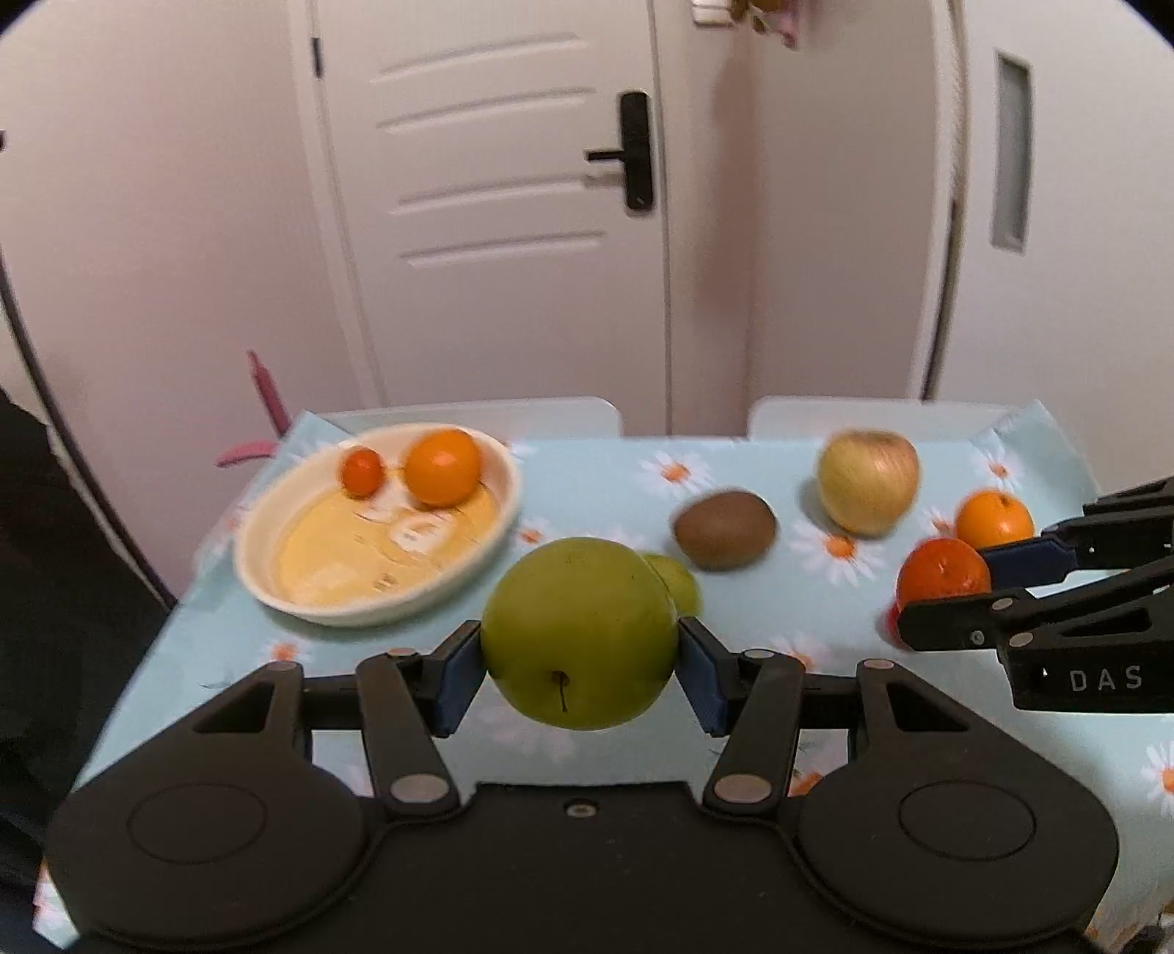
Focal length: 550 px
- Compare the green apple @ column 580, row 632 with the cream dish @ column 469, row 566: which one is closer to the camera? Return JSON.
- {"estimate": "green apple"}
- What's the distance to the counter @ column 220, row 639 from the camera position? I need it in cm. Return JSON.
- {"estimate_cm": 28.5}
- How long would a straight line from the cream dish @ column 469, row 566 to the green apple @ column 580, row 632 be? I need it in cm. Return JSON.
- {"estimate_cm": 17.4}
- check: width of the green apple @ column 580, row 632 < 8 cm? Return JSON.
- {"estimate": true}
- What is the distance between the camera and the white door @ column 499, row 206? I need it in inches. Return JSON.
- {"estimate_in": 42.2}
